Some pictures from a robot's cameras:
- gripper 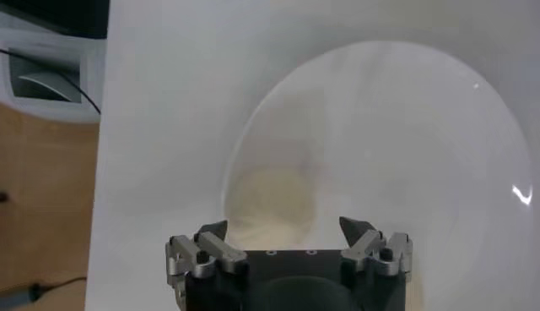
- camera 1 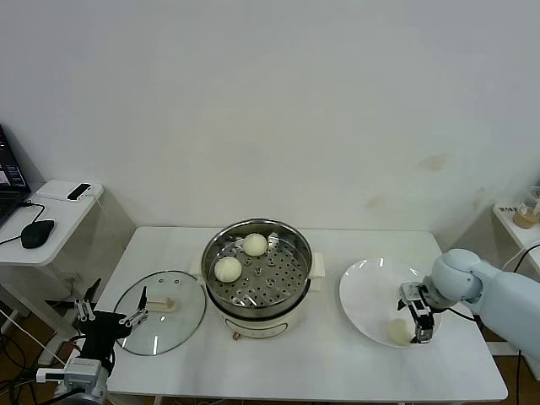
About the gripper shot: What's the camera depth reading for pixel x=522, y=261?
Relative to the camera, pixel x=522, y=261 sits at a depth of 31.1 centimetres.

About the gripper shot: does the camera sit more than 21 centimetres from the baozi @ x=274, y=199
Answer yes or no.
yes

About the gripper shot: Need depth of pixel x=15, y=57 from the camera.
The camera sees pixel x=15, y=57 at a depth of 69.1 centimetres.

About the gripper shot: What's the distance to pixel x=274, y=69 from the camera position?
In camera coordinates, pixel x=274, y=69 has a depth of 26.9 centimetres.

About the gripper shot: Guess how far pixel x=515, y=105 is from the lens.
The range from the camera to pixel x=515, y=105 is 29.8 centimetres.

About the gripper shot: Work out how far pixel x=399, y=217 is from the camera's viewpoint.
The estimated depth of pixel x=399, y=217 from the camera is 29.1 centimetres.

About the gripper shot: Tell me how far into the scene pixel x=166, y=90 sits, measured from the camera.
Relative to the camera, pixel x=166, y=90 sits at a depth of 26.0 centimetres.

